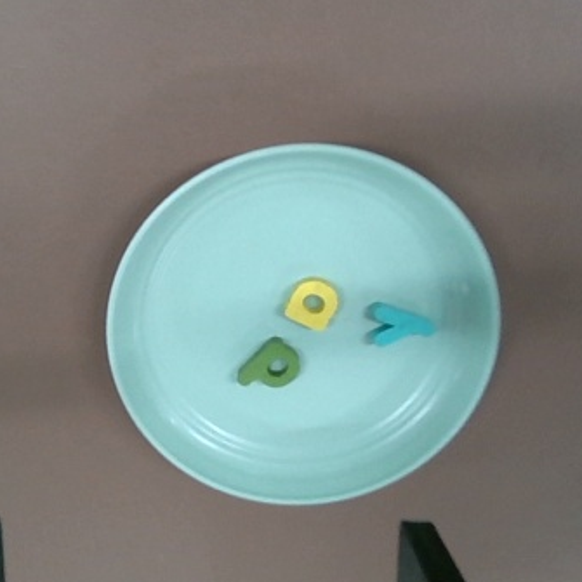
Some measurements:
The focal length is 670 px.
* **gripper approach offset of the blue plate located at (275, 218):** 18.6 cm
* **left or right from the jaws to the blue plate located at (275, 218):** right
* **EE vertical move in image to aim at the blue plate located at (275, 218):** up
